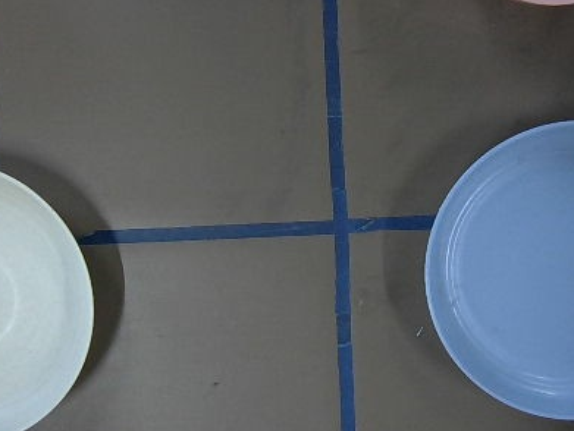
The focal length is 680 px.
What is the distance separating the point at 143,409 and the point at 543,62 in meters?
0.375

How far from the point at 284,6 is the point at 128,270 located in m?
0.216

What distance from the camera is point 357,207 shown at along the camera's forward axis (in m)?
0.480

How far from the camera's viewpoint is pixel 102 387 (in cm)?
49.8

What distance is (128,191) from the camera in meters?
0.486

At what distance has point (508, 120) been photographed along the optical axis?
0.471 meters

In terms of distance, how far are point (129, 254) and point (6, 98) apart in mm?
141

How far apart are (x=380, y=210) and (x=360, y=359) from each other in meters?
0.108

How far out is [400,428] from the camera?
491 mm

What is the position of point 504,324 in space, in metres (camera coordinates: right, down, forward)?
(0.151, 0.076, 0.477)

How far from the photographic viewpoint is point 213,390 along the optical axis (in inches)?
19.46

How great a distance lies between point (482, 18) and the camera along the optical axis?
46.6 centimetres

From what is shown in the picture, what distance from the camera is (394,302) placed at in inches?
19.07

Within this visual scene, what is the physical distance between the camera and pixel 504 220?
471 mm

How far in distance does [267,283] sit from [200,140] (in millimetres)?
113

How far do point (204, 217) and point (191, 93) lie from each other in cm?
8.8

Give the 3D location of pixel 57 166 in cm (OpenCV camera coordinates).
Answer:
(-16.3, -3.5, 48.7)

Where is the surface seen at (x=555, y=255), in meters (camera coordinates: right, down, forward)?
(0.186, 0.028, 0.473)
